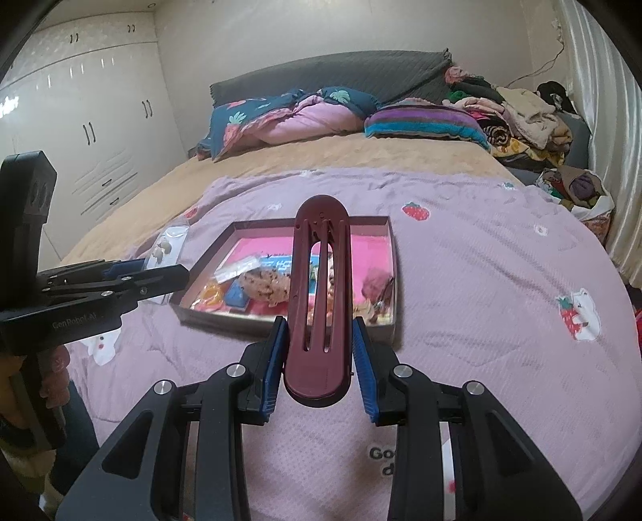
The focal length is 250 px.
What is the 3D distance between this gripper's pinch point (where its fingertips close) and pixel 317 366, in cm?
3.7

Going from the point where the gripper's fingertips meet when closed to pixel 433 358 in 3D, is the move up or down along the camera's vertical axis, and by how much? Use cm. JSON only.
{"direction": "down", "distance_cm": 6.4}

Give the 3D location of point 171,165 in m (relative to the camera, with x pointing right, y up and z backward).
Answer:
(-1.706, 1.134, -2.321)

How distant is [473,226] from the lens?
1.269ft

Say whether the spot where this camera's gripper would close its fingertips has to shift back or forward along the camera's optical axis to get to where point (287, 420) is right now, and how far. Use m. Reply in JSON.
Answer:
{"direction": "forward", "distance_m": 0.076}

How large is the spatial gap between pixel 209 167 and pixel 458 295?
1.33 metres

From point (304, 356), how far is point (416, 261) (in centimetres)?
29.3

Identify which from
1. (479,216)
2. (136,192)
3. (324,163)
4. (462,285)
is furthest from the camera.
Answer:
(136,192)

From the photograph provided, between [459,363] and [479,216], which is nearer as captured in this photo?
[459,363]

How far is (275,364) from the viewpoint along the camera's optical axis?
85 millimetres

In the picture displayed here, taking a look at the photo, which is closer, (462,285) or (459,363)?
(459,363)

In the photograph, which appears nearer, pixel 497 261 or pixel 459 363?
pixel 459 363

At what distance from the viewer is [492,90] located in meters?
1.09

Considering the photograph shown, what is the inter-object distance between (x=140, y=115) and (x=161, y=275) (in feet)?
9.38

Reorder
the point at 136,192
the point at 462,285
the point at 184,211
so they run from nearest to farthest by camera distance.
1. the point at 462,285
2. the point at 184,211
3. the point at 136,192

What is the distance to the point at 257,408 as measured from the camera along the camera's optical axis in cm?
6.4

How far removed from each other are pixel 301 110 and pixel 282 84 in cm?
87.6

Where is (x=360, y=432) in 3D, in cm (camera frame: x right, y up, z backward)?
(3.9, -15.6, -18.6)

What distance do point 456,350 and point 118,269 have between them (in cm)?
33.1

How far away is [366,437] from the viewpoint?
0.591 ft

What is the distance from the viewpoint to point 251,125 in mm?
1148

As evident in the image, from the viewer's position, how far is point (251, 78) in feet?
5.65

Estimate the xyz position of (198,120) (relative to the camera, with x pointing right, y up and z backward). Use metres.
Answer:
(-1.353, 1.610, -2.186)

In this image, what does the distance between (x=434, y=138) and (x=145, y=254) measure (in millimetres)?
1225

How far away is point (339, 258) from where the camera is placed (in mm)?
124

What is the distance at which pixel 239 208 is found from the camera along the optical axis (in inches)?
22.84

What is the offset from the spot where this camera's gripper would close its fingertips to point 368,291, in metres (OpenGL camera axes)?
(0.059, 0.002, -0.166)
